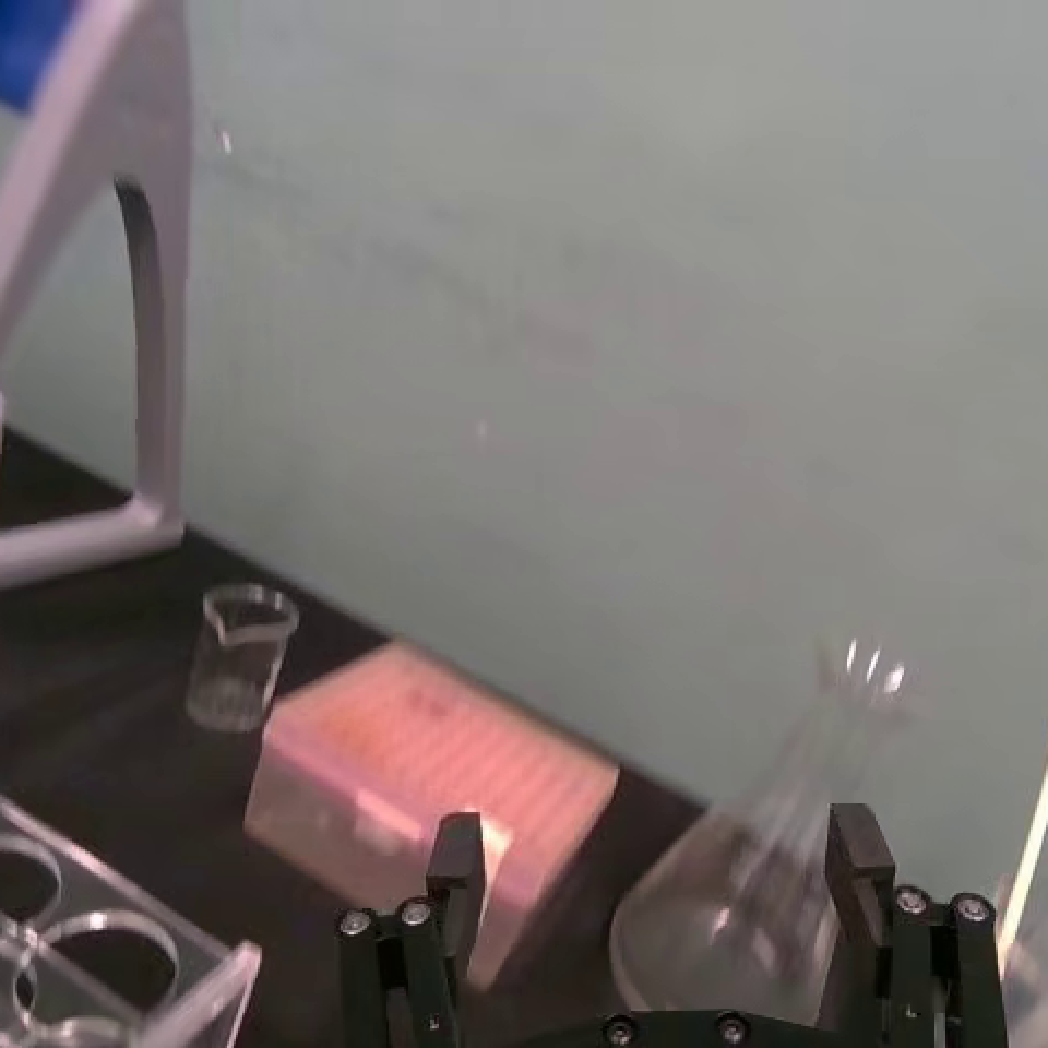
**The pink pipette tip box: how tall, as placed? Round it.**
2 inches

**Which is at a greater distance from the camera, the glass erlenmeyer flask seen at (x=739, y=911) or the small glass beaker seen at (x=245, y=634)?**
The small glass beaker

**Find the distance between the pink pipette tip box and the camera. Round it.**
12 inches

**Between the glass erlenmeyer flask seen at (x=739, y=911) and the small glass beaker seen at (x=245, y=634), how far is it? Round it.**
9 inches

